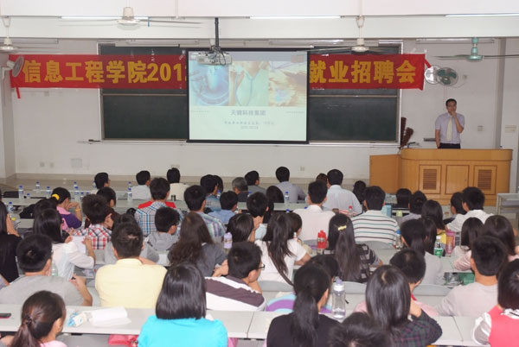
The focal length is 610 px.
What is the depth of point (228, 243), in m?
4.699
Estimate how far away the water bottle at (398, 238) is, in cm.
513.7
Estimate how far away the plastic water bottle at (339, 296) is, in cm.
350.4
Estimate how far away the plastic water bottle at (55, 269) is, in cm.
413.5
